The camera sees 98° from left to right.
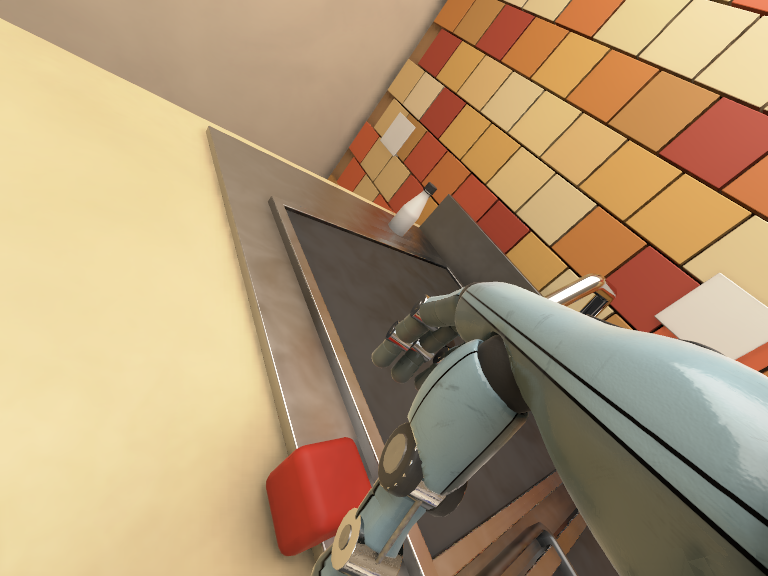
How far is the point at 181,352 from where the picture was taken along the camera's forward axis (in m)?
0.254

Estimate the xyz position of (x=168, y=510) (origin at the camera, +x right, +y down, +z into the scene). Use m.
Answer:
(-0.119, 0.123, 0.186)

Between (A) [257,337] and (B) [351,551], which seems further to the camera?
(A) [257,337]

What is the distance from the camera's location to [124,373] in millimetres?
219

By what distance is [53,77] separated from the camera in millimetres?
386

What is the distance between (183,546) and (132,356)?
12.2 cm

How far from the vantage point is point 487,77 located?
979 millimetres

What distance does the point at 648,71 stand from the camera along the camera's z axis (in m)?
0.705

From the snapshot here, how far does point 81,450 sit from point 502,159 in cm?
96.8

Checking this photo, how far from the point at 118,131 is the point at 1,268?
9.96 inches

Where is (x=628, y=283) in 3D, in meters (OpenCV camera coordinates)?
(0.485, -0.009, 0.669)

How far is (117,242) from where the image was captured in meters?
0.286

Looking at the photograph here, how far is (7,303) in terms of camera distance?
8.08 inches

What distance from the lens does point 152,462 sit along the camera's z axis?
19.6cm

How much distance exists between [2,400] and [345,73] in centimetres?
133.7

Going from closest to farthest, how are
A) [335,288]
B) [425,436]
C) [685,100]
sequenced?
1. [425,436]
2. [335,288]
3. [685,100]

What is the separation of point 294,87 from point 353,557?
1368 millimetres

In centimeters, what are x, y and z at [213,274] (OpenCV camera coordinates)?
(-16.7, -1.3, 33.1)

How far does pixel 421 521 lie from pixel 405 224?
57.8 centimetres

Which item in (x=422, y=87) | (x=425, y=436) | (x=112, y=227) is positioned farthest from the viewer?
(x=422, y=87)

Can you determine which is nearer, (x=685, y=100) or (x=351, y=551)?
(x=351, y=551)

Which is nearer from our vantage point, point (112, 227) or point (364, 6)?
point (112, 227)

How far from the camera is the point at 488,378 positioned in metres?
0.101
